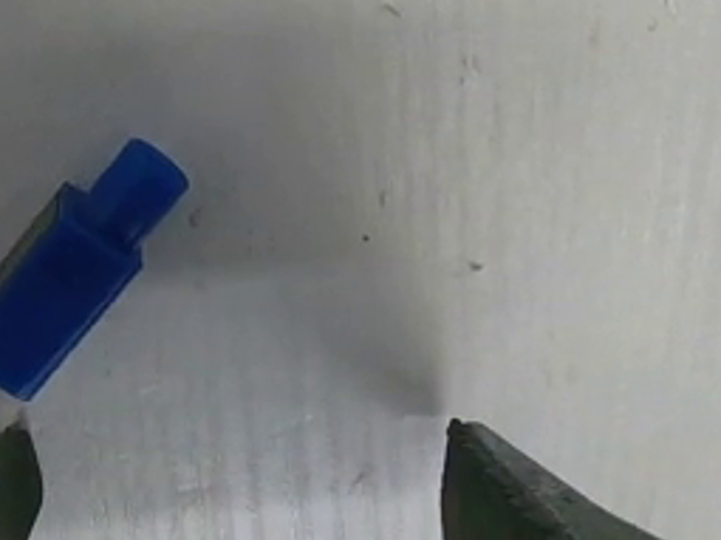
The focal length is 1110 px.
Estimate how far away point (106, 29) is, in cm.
13.0
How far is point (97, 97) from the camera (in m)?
0.133
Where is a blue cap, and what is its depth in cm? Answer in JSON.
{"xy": [74, 258], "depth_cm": 13.0}
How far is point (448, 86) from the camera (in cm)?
13.7
